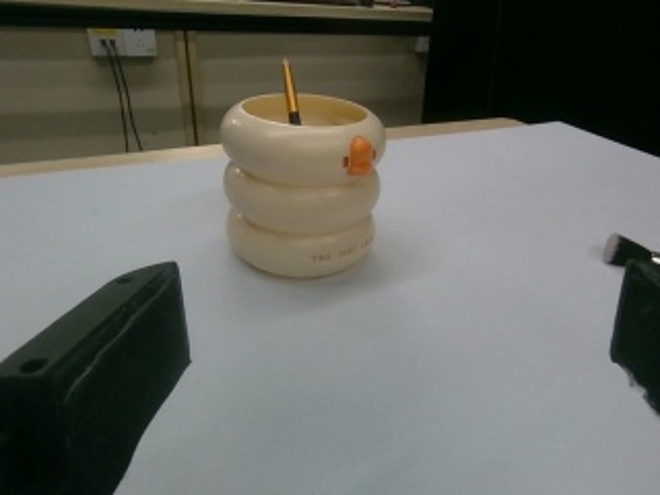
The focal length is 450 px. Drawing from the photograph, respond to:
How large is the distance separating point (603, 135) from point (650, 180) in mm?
763

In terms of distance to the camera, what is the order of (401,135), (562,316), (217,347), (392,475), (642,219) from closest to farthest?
(392,475) < (217,347) < (562,316) < (642,219) < (401,135)

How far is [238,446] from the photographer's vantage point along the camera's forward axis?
190 mm

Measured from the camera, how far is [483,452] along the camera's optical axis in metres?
0.191

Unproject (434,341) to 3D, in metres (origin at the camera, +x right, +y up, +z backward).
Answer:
(0.059, -0.053, -0.249)

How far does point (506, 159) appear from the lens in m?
0.523

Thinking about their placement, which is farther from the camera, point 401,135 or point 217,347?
point 401,135

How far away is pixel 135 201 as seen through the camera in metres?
0.374

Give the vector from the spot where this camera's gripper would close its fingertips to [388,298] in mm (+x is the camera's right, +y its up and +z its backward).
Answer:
(21, -24, -168)

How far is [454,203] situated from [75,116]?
4.232ft

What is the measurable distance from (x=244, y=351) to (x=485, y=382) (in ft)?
0.412

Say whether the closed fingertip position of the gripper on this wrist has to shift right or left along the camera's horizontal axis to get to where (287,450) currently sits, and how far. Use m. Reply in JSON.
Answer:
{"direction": "left", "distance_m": 0.034}

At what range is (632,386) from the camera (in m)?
0.225

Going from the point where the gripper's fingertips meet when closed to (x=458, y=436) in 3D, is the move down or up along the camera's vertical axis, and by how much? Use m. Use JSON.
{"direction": "down", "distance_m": 0.077}

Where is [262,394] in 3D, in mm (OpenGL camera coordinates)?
(-31, -70, -213)

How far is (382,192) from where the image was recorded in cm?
41.7

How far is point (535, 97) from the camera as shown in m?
1.346

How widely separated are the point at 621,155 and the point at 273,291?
1.729ft

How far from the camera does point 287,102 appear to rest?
12.05 inches

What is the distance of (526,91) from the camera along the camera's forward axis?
1379 millimetres

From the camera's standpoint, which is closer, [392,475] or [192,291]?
[392,475]

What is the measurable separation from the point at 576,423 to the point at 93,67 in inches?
57.39

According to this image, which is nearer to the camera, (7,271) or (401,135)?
(7,271)

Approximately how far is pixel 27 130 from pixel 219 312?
133.7 cm

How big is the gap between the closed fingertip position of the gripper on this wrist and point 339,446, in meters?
0.111

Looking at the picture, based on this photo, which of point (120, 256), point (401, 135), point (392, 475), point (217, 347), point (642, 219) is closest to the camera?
point (392, 475)

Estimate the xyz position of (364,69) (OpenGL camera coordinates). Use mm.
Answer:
(136, 703, -1755)
